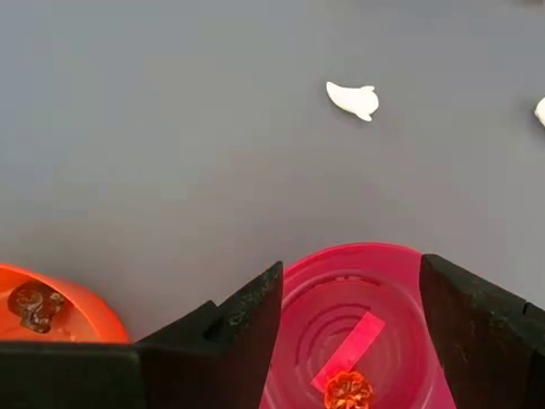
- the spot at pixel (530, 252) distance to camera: 21.4 centimetres
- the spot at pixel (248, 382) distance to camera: 7.1 centimetres
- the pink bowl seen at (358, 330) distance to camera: 20.4 centimetres
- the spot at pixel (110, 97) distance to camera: 22.2 centimetres
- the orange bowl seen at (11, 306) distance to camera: 18.6 centimetres
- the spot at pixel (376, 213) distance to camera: 21.6 centimetres
